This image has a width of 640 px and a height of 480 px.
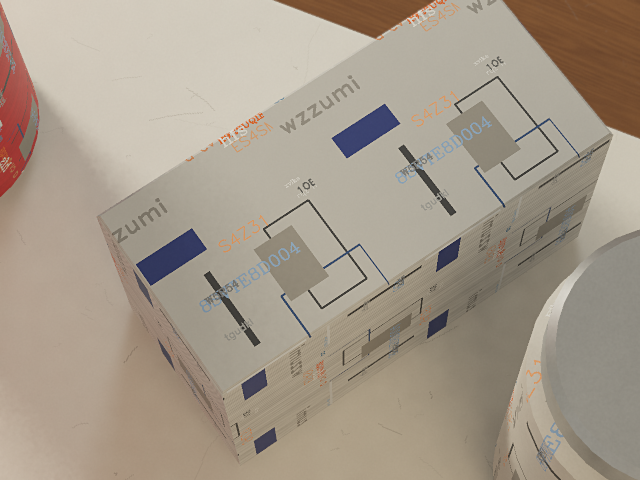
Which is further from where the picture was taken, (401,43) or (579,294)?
(401,43)

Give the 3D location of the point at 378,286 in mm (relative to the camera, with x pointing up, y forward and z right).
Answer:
(-12, 442, 15)

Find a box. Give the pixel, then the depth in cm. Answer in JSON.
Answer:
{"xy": [357, 216], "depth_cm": 44.9}

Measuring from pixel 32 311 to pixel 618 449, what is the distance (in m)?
0.211

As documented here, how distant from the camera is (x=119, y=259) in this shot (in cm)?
46.4

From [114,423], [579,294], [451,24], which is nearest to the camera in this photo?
[579,294]

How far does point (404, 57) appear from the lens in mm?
464

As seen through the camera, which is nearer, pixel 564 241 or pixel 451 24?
pixel 451 24

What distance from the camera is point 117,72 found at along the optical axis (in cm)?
55.0

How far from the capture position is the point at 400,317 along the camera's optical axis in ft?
1.565

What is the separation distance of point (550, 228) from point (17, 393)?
162 mm

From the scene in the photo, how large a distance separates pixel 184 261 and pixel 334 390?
0.076 metres

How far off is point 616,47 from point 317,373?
3.092 feet

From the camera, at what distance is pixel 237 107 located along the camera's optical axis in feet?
1.787

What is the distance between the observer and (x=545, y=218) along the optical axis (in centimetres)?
48.5

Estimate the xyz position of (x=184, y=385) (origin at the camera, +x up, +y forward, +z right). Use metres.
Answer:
(-0.043, 0.514, -0.040)

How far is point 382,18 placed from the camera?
4.523 feet

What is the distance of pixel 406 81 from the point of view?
0.461 metres
